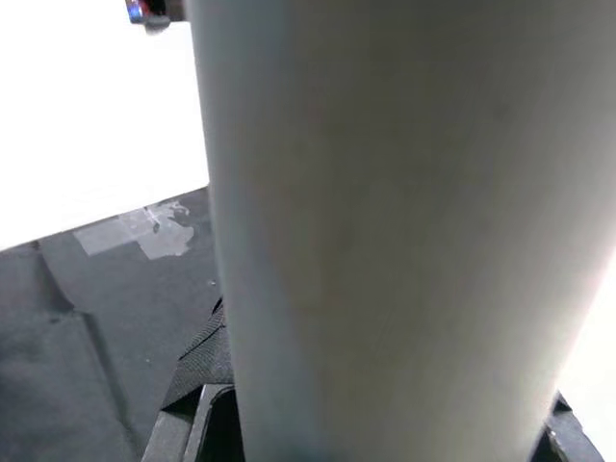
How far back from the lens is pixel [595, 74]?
37mm.

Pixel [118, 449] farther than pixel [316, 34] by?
189mm.

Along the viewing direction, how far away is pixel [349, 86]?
38mm.

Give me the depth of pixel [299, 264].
47mm.

